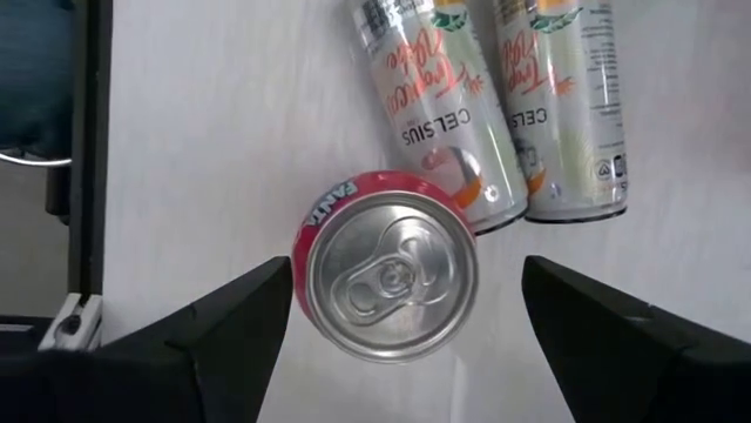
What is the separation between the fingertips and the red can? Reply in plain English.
approx 0.8 in
